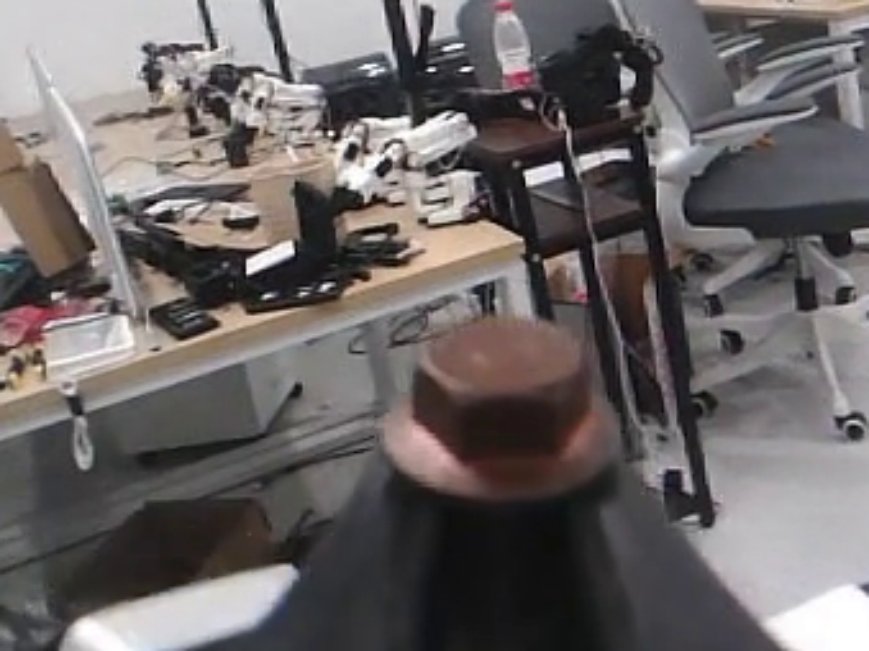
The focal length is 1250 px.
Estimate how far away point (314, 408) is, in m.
3.29
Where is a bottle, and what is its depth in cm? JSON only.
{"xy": [511, 47], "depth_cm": 244.9}
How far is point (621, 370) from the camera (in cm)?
271.6
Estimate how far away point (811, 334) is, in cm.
295.0
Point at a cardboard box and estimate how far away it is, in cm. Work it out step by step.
Pixel: (44, 221)
Edge pixels: (14, 170), (71, 267)
Apparent size = sqrt((71 - 14)^2 + (267 - 170)^2) = 113 px
True size ≈ 19.6 cm
Depth = focal length * true size / apparent size = 1250 * 19.6 / 113 = 216.8 cm
